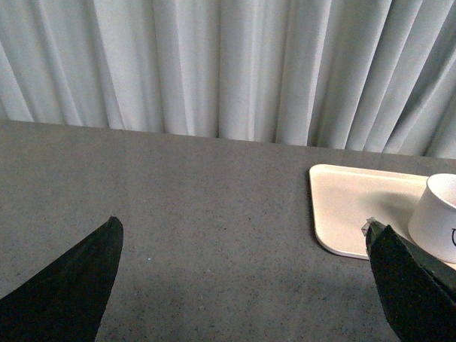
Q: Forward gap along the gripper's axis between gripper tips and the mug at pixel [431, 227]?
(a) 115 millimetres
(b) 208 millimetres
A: (b)
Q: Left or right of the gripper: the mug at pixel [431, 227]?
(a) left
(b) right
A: (b)
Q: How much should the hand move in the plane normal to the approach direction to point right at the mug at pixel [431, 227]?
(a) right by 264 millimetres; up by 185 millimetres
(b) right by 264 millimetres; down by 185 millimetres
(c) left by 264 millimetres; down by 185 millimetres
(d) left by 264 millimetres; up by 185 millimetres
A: (b)
